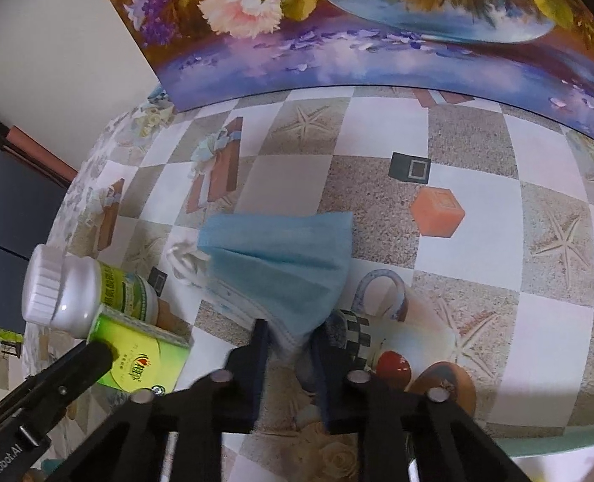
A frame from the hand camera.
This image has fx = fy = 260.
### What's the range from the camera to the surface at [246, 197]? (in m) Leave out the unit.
0.184

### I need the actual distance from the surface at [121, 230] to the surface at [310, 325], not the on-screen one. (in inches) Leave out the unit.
9.5

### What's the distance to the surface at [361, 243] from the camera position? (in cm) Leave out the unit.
13.9

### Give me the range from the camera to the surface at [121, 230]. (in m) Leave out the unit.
0.241

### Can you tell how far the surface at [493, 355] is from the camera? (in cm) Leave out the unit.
9.0

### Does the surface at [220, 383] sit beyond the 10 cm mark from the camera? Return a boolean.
False

